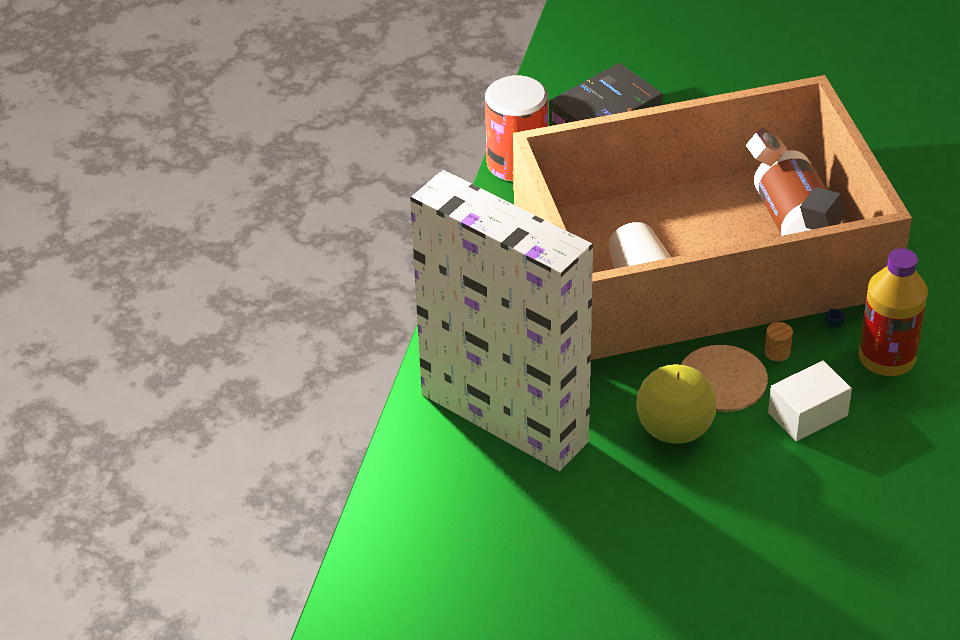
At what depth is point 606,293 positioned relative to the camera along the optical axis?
231.1 centimetres

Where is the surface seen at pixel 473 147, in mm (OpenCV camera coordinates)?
(-12, -324, 4055)

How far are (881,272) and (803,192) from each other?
0.20 metres

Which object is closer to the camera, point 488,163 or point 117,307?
point 488,163

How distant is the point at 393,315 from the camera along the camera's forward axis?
3.74 m

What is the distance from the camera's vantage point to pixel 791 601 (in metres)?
2.14

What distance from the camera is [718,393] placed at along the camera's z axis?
2332 mm

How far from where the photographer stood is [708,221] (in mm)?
2530

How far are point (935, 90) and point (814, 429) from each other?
2.009 feet

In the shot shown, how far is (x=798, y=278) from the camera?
2.37m

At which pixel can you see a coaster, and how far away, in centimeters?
(730,375), 235.1 centimeters

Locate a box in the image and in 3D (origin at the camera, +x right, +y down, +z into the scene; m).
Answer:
[503,317], at (0.024, -0.003, 2.163)

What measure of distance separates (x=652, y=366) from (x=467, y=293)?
0.29 metres

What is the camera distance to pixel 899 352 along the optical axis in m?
2.33

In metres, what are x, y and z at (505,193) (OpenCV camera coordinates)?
(0.030, -0.151, 2.577)

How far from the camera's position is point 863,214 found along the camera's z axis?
246.3cm

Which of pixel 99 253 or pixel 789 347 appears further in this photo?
pixel 99 253

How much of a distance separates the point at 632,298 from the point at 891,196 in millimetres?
315

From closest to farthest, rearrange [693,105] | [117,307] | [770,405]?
[770,405], [693,105], [117,307]
